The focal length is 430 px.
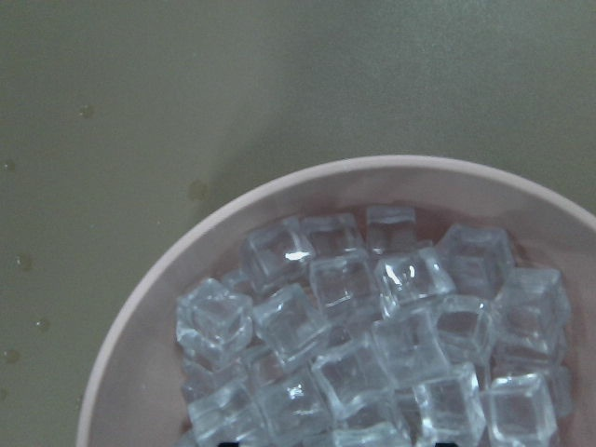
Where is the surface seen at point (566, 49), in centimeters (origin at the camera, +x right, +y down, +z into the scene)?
(13.8, -8.9, 22.1)

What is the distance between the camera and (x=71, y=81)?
0.759 feet

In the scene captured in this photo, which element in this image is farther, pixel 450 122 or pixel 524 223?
pixel 450 122

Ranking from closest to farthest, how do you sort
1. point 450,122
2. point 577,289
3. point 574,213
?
point 574,213
point 577,289
point 450,122

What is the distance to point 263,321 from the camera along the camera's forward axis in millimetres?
167

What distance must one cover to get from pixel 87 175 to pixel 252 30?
118 mm

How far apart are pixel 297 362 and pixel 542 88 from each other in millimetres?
185

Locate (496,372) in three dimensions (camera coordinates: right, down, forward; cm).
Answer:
(7.7, 5.9, 16.9)

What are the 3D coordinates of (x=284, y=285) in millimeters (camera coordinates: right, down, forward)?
(-6, 25, 168)

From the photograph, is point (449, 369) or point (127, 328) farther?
point (449, 369)

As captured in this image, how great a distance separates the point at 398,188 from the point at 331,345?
65 mm

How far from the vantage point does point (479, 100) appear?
0.730 ft

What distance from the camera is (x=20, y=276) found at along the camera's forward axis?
0.233 meters

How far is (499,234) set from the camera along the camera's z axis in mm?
161

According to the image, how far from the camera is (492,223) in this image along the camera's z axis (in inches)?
6.26

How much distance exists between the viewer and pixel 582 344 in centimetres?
17.3

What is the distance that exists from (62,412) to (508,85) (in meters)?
0.293

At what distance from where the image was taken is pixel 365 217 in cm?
17.7

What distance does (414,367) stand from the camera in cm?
16.5

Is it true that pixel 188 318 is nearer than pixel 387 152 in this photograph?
Yes

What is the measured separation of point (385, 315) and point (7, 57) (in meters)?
0.238

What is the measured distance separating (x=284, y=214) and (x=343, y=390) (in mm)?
70

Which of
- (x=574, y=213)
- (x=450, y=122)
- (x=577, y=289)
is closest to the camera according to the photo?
(x=574, y=213)
